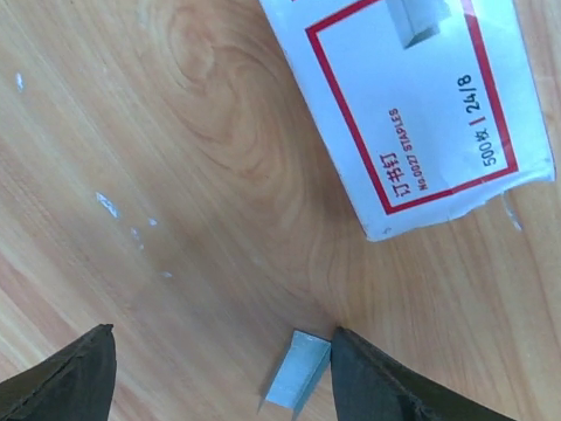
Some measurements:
| the red-and-white box located at (409, 61) left-right relation to gripper | Right. |
| the red-and-white box located at (409, 61) axial distance ahead of gripper | 8 millimetres. |
